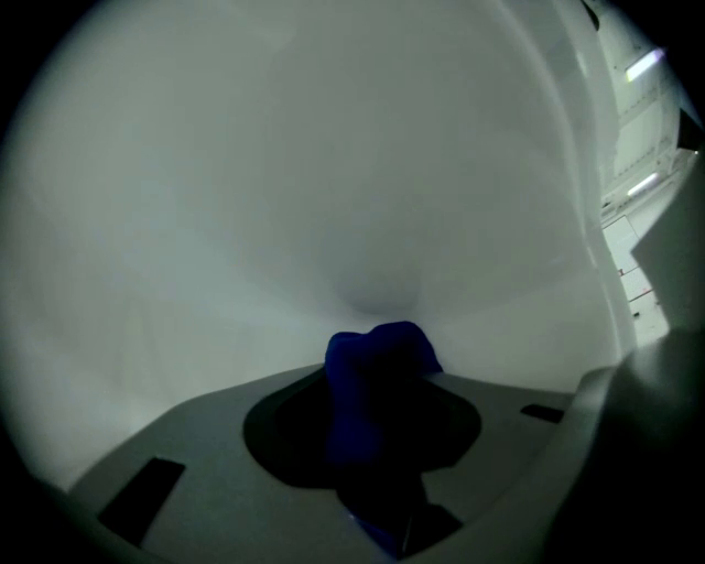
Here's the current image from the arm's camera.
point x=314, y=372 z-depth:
0.08 m.
